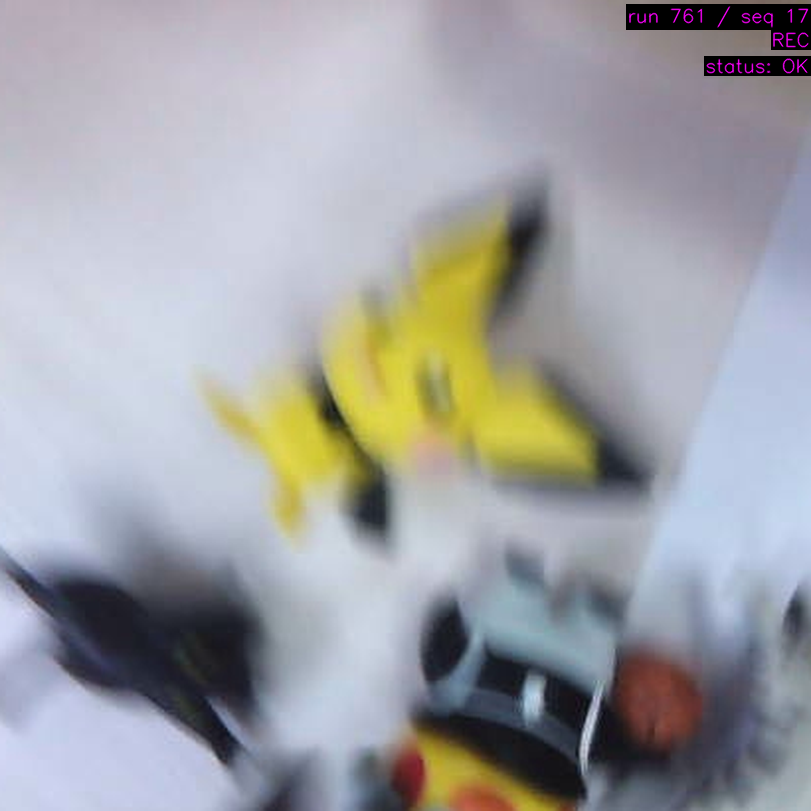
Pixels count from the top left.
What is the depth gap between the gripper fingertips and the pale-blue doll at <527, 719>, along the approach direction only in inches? Only counting the approach direction, the pale-blue doll at <527, 719> is forward of the fingertip plane by 1.4 inches.
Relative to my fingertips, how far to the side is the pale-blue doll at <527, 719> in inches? For the fingers to line up with the pale-blue doll at <527, 719>, the hand should shift 0.9 inches to the right.
